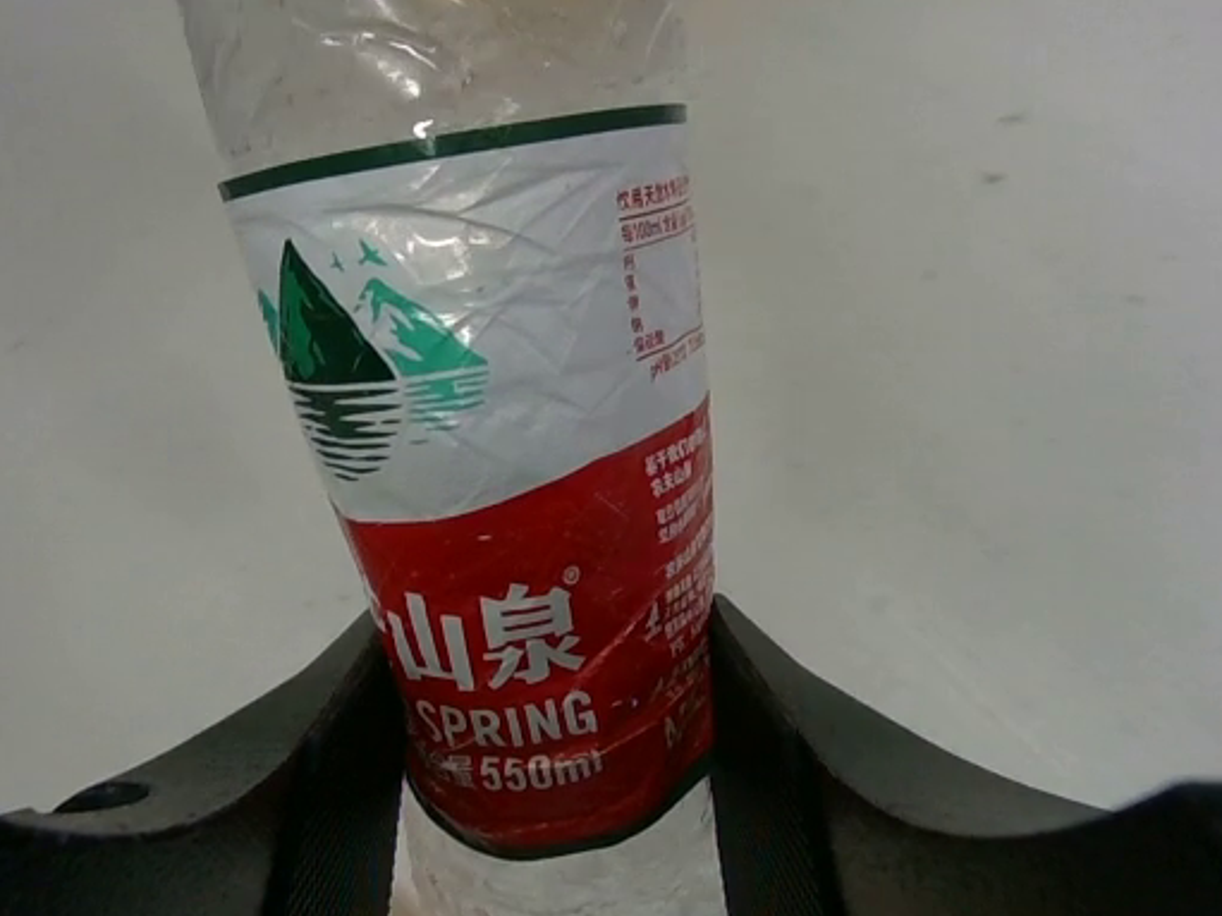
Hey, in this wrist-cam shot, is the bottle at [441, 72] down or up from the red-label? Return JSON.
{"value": "up"}
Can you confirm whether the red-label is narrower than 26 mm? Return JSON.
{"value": false}
